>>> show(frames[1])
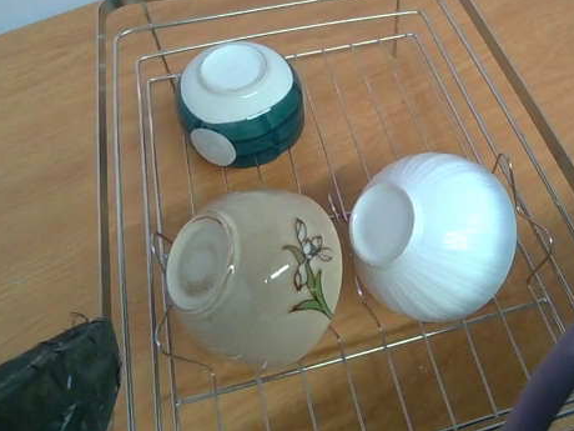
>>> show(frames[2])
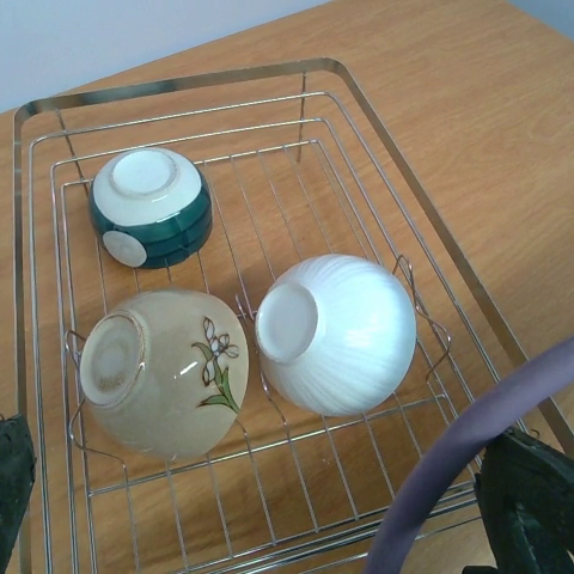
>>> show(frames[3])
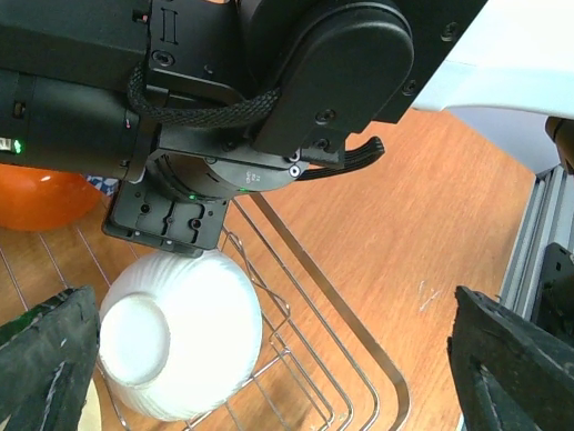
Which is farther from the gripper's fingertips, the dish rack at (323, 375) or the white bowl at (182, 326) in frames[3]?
The dish rack

